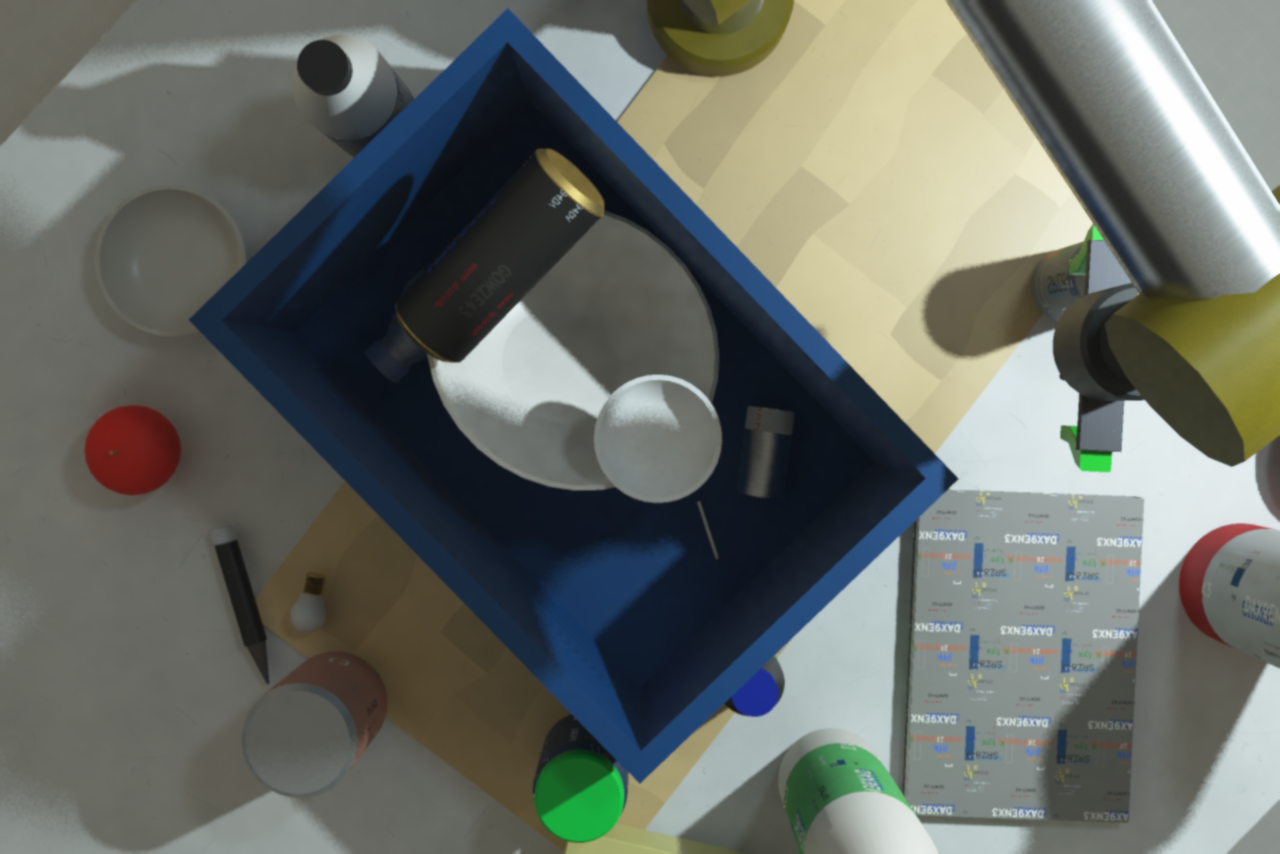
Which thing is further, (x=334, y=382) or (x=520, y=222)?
(x=334, y=382)

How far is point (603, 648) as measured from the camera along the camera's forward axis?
951 mm

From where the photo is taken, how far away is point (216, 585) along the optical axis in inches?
37.61

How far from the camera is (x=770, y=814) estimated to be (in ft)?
3.151

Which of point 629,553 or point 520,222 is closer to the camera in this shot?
point 520,222

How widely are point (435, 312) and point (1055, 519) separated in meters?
0.462

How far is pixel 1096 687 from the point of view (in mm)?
940

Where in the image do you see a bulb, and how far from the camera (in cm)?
(310, 605), 93.2 cm

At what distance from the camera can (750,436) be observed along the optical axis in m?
0.919

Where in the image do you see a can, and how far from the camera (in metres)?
(314, 724), 0.845 metres

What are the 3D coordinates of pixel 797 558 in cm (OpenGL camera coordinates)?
(10.5, -8.7, -88.5)

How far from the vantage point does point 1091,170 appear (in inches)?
19.49

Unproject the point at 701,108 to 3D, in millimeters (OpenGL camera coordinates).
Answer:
(44, 225, -942)

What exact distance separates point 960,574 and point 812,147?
31.9cm

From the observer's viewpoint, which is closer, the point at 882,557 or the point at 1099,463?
the point at 1099,463

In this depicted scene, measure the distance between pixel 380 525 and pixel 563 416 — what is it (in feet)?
0.554

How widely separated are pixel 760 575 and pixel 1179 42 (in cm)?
125.9

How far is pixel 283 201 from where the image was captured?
94.7 centimetres

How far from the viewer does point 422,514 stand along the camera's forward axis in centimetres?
80.8
